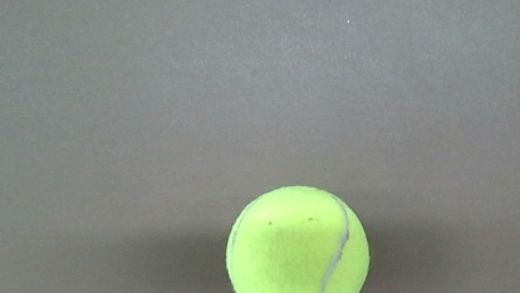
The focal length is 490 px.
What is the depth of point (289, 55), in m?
0.245
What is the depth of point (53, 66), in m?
0.245
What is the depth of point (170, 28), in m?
0.243
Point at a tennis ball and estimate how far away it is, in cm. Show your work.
Position in the image: (297, 249)
Endpoints: (226, 257), (368, 257)
Span in the image = 368 - 226 = 142 px
Actual span ≈ 6.3 cm
Distance = focal length · actual span / span in the image = 490 · 6.3 / 142 = 21.7 cm
